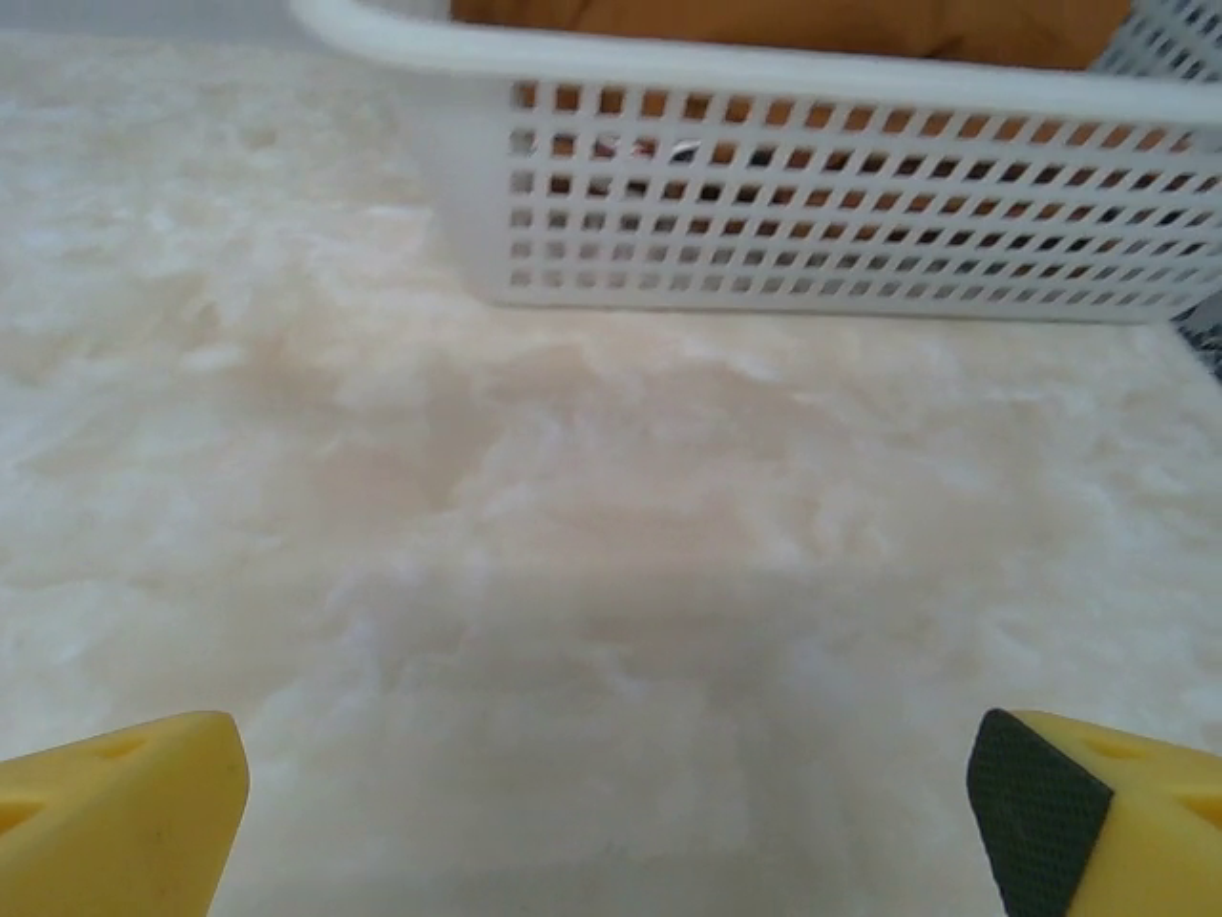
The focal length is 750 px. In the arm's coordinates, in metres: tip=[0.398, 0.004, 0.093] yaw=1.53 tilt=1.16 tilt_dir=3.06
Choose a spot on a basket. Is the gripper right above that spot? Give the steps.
Basket: at (821, 201)
Going straight down, the gripper lands at: (581, 889)
Gap right in the picture: about 0.066 m
Gap up in the picture: about 0.174 m
Picture right, in the arm's axes = (cos(yaw), sin(yaw)) = (cos(1.53), sin(1.53)) = (0.041, 0.999)
Picture up, in the arm's axes = (-sin(yaw), cos(yaw)) = (-0.999, 0.041)
Move = gap right * picture right + gap up * picture up = 0.066 * (0.041, 0.999) + 0.174 * (-0.999, 0.041) = (-0.171, 0.073) m
Target = tip + move = (0.398, 0.004) + (-0.171, 0.073) = (0.227, 0.077) m
Distance to move = sqrt((-0.171)^2 + 0.073^2) = 0.186 m
Lined up (within 0.02 m)? 0.186 >= 0.02, so no
